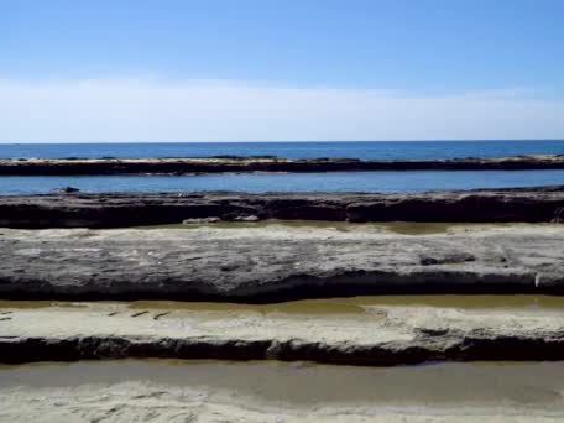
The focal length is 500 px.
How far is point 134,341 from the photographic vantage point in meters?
4.47

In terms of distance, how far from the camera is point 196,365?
4.28m

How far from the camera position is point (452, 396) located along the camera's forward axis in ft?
11.9

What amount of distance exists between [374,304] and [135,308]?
2.64 m

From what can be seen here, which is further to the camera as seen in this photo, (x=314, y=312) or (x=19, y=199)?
(x=19, y=199)

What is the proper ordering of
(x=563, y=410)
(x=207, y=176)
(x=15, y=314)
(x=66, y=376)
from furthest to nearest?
(x=207, y=176)
(x=15, y=314)
(x=66, y=376)
(x=563, y=410)

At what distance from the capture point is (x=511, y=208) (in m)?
11.5

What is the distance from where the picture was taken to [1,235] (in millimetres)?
10127

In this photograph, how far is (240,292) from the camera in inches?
224

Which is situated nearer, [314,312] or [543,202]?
[314,312]

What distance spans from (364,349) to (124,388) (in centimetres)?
195

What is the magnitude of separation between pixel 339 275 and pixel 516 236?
4.09m

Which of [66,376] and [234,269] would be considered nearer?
[66,376]

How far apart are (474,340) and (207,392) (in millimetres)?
2311

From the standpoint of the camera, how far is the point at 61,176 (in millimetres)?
31092

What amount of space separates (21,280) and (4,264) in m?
0.69

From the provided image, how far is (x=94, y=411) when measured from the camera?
3.50 meters

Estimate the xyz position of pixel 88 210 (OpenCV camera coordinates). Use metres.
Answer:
(-4.40, -0.01, 11.56)

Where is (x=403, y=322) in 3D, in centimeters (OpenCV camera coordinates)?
(119, 108, 479)

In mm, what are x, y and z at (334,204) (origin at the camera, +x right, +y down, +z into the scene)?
(1287, -165, 12060)

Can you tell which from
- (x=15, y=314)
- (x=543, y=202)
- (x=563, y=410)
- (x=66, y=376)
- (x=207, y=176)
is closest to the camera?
(x=563, y=410)

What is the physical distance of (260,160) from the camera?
40.0 meters

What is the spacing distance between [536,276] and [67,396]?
16.8ft
